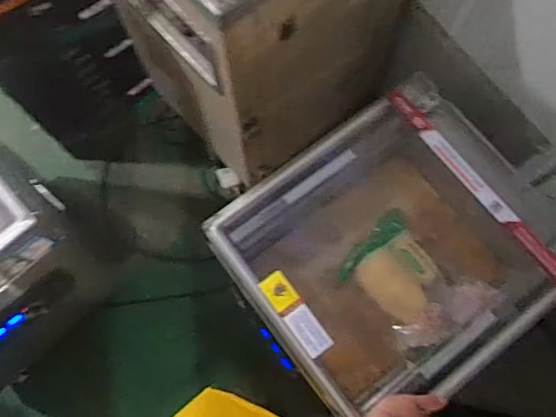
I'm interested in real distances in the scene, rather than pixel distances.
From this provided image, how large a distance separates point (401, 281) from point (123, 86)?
101.0cm

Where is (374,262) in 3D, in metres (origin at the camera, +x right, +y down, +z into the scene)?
(0.157, 0.088, 0.797)

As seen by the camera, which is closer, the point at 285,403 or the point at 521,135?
the point at 521,135

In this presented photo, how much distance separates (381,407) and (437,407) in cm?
8.2

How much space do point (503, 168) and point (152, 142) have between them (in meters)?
1.043

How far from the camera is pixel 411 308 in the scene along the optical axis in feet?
2.570

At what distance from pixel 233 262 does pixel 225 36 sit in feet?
1.147

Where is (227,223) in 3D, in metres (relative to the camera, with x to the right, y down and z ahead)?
(-0.081, 0.023, 0.795)

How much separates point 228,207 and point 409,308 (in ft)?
1.088

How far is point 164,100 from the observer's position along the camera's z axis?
1.447m

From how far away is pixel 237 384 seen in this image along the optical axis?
1366mm

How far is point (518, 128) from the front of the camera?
1.005 m

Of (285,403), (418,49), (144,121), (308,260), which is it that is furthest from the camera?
(144,121)

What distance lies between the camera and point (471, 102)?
1102 mm

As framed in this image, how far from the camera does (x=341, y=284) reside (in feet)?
2.800

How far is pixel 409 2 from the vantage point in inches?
43.64

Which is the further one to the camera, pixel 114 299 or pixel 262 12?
pixel 114 299

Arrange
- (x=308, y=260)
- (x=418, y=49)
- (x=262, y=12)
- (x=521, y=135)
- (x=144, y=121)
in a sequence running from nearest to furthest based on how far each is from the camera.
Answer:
(x=262, y=12)
(x=308, y=260)
(x=521, y=135)
(x=418, y=49)
(x=144, y=121)

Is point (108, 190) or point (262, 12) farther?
point (108, 190)

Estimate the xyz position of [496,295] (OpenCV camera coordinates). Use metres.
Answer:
(0.346, 0.137, 0.778)

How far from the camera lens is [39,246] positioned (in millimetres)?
890

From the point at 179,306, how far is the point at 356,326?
71.3cm

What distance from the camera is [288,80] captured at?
107.0 cm
